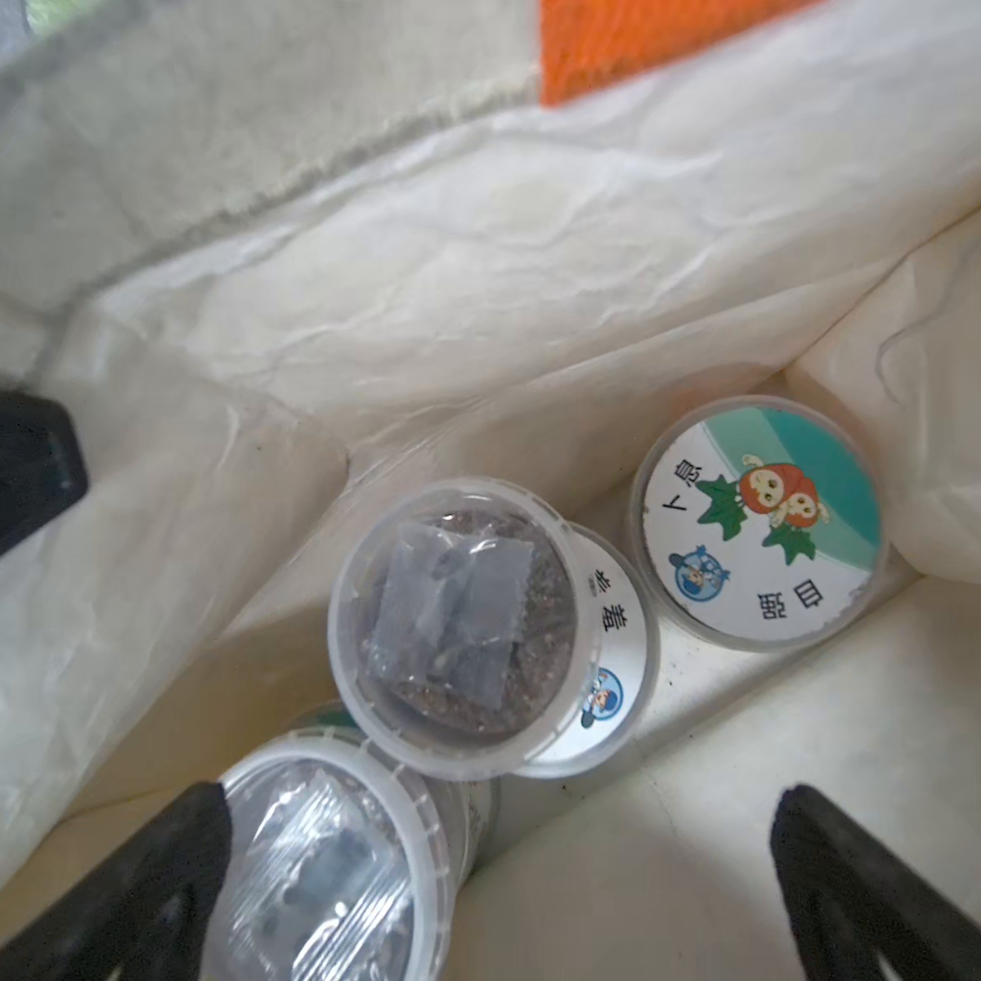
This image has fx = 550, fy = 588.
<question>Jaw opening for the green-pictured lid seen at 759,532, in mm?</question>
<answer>Approx. 82 millimeters.</answer>
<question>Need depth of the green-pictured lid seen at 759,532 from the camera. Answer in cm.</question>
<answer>Approx. 18.7 centimeters.</answer>
